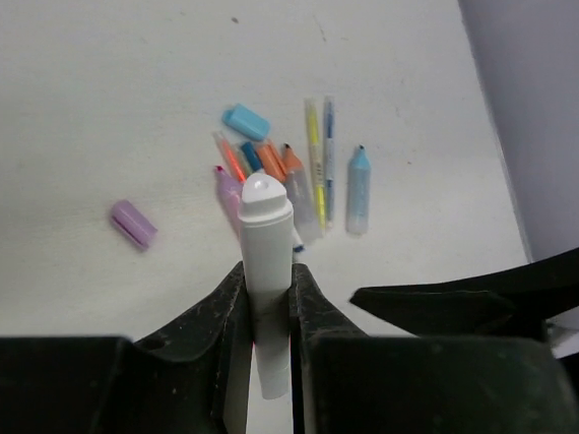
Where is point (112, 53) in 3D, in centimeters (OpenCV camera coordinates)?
(-15.9, -14.7, 35.8)

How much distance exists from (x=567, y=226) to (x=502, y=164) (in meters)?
0.134

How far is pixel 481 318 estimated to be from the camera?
0.192m

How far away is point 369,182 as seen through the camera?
45.8 centimetres

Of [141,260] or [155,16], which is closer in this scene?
[141,260]

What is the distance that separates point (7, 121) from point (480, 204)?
557 mm

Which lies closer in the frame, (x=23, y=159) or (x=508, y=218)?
(x=23, y=159)

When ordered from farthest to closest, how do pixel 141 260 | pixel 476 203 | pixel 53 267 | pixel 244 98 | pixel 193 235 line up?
1. pixel 476 203
2. pixel 244 98
3. pixel 193 235
4. pixel 141 260
5. pixel 53 267

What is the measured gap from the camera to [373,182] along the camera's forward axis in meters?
0.476

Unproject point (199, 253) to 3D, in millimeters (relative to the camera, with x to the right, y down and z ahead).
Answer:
(-83, 34, 366)

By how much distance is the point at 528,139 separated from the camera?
619 millimetres

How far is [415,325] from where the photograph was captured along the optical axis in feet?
0.691

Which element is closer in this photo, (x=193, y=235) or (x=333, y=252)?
(x=193, y=235)

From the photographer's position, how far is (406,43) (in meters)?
0.544

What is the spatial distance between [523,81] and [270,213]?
65.2cm

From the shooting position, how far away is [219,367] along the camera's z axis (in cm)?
6.5

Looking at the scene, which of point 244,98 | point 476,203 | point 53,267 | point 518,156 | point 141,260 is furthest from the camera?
point 518,156

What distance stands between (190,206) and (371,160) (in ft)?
0.748

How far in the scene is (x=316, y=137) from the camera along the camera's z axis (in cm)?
43.9

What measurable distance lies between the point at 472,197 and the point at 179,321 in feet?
1.800

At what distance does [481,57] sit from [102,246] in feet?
2.087

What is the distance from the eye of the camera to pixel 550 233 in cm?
61.8

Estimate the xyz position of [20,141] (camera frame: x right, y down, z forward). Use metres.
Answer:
(-0.213, -0.059, 0.313)
